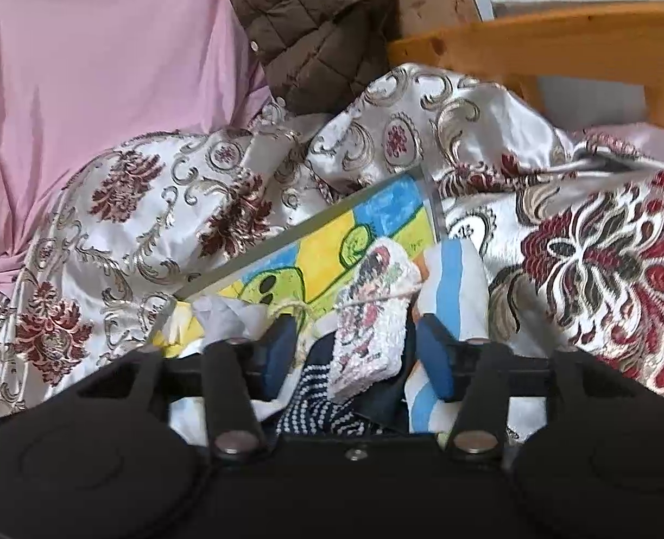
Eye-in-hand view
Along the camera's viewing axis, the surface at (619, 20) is 157 millimeters out.
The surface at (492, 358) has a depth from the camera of 89 millimeters.
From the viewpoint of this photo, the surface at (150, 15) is 845 millimeters away.
